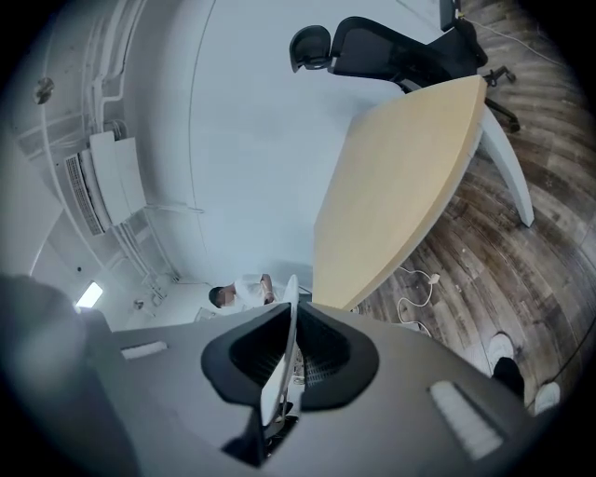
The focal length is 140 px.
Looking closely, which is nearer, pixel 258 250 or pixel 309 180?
pixel 309 180

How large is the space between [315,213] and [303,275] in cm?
97.5

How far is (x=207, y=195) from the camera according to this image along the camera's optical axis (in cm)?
141.2

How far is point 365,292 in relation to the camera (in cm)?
32.6

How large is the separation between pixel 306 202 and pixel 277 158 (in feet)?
1.560

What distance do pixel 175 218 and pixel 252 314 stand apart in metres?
2.360

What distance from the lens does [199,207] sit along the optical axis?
1.515 meters

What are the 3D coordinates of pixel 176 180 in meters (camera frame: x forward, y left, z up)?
(1.330, 1.445, 0.660)

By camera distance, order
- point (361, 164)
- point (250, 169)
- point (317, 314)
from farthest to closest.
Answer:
1. point (250, 169)
2. point (361, 164)
3. point (317, 314)

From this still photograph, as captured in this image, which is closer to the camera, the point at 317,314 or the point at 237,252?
the point at 317,314

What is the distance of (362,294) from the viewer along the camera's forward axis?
1.095 ft

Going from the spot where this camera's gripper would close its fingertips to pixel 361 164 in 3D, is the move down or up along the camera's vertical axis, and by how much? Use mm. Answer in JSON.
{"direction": "up", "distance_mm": 358}

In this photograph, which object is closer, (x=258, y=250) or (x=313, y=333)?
(x=313, y=333)

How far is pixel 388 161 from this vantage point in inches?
13.14

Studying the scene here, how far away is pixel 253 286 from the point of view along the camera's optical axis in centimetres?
154.2

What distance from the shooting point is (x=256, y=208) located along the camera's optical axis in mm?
1432

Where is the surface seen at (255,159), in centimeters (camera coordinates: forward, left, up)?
(114.7, 36.5, 67.3)

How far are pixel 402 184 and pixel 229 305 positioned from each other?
1.908 m

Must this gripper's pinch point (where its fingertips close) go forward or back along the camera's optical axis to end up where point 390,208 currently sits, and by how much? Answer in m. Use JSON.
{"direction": "forward", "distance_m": 0.191}

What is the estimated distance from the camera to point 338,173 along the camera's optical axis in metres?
0.926

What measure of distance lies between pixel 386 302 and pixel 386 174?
4.034ft

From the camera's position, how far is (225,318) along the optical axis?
2.90 inches

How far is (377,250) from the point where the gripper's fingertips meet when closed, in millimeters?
288

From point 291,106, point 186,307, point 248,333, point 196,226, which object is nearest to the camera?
point 248,333

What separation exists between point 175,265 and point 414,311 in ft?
12.139

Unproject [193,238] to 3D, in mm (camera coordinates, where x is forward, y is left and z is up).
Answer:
(1850, 1557, -59)

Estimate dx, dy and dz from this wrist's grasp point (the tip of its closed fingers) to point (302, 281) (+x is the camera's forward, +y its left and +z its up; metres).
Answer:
(1.948, -0.092, -0.650)
